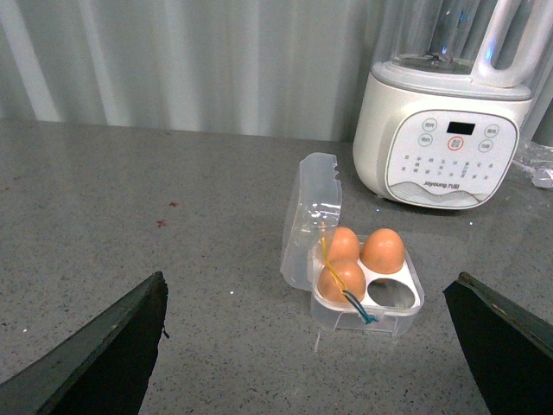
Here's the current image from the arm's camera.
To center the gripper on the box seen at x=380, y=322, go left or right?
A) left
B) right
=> B
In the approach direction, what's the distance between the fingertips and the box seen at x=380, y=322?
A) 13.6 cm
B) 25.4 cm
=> A
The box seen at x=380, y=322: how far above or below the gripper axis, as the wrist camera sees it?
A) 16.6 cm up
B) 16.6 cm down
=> B
